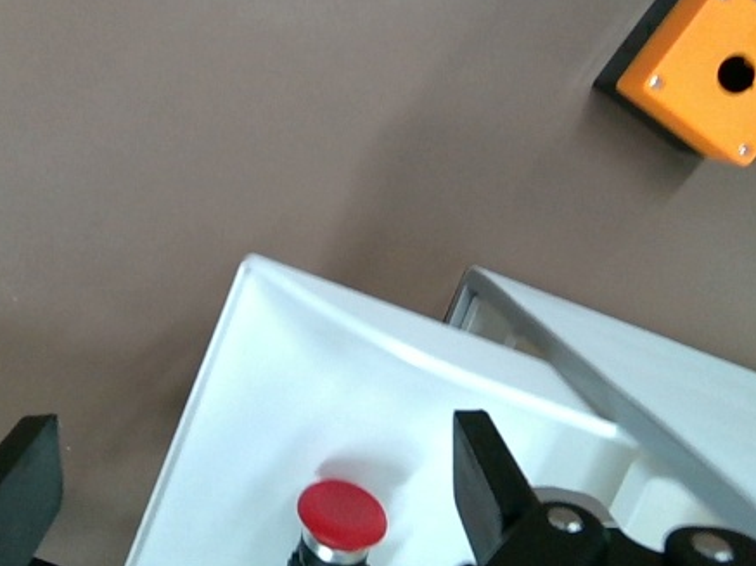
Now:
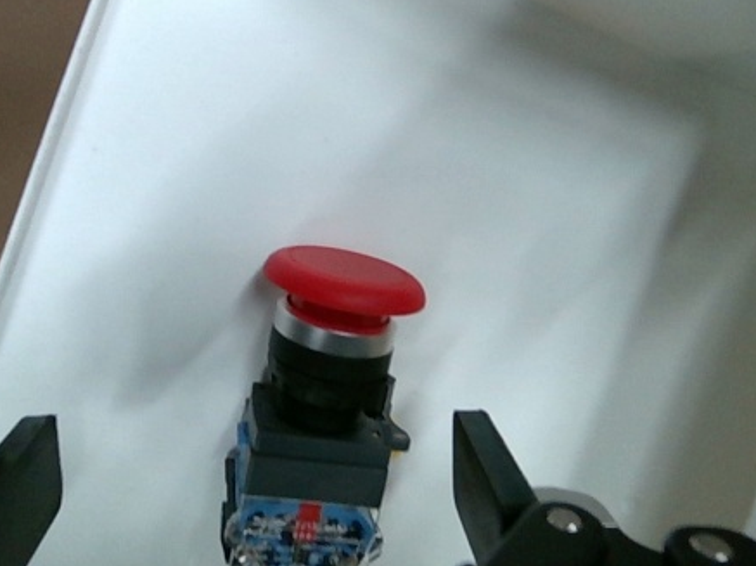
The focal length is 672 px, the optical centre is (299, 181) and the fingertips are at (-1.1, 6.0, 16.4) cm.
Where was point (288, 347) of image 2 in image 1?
[309, 553]
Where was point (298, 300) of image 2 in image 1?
[315, 532]
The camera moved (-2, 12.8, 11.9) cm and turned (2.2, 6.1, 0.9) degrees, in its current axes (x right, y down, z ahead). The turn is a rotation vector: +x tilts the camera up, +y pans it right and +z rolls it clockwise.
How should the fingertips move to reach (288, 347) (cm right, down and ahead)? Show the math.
Same point in image 1: (309, 553)
Lens distortion: small
With the camera's turn undone = (309, 553) rotated by (-2.2, -6.1, -0.9) degrees = (243, 589)
Disparity in y = 589 - 347 = 242 px
Pixels from centre = 589 - 181 = 408 px
Depth = (focal length · move down - pixels from centre · move ahead) / disparity = (672 · 12.8 - 408 · 11.9) / 242 = (8601.6 - 4855.2) / 242 = 3746.4 / 242 = 15.5 cm
Right of the camera = (x - centre x) · depth / focal length = (288 - 299) · 15.5 / 672 = -0.3 cm
Down from the camera = (y - centre y) · depth / focal length = (347 - 181) · 15.5 / 672 = 3.8 cm
From the fingertips = (right, down, depth) - fingertips = (-0.3, 3.8, 15.5) - (-1.1, 6.0, 16.4) = (0.8, -2.2, -0.9) cm
Is that point where the fingertips would close? no
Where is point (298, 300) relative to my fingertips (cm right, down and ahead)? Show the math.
Same point in image 1: (315, 532)
Lens distortion: small
With the camera's turn undone = (315, 532) rotated by (-2.2, -6.1, -0.9) degrees = (249, 567)
Disparity in y = 567 - 300 = 267 px
Pixels from centre = 567 - 181 = 386 px
Depth = (focal length · move down - pixels from centre · move ahead) / disparity = (672 · 12.8 - 386 · 11.9) / 267 = (8601.6 - 4593.4) / 267 = 4008.2 / 267 = 15.0 cm
Right of the camera = (x - centre x) · depth / focal length = (298 - 299) · 15.0 / 672 = 0.0 cm
Down from the camera = (y - centre y) · depth / focal length = (300 - 181) · 15.0 / 672 = 2.7 cm
From the fingertips = (right, down, depth) - fingertips = (0.0, 2.7, 15.0) - (-1.1, 6.0, 16.4) = (1.1, -3.3, -1.4) cm
Is that point where the fingertips would close? no
